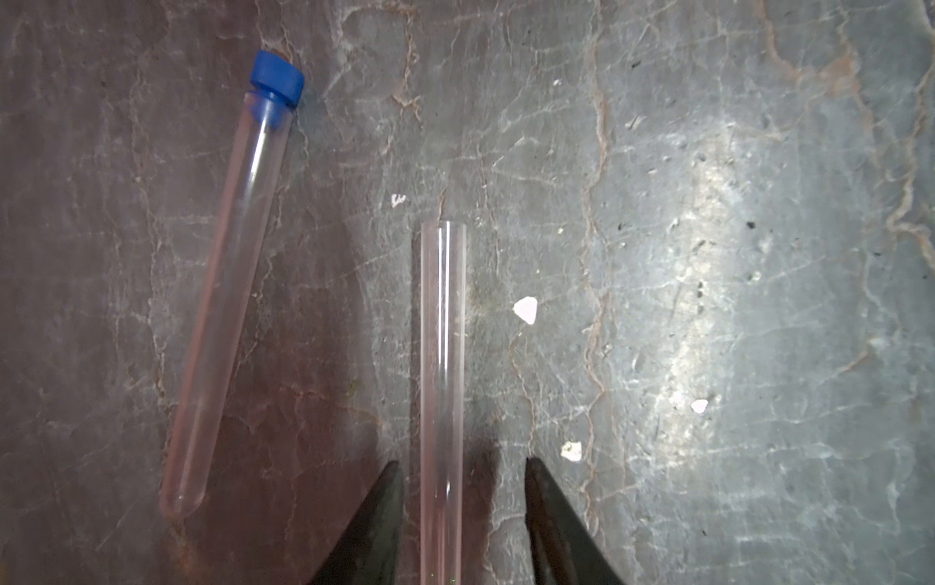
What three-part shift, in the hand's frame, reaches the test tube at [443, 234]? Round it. left by 1 cm, up by 5 cm and forward by 5 cm
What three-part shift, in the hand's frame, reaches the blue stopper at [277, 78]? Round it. left by 7 cm, up by 10 cm and forward by 7 cm
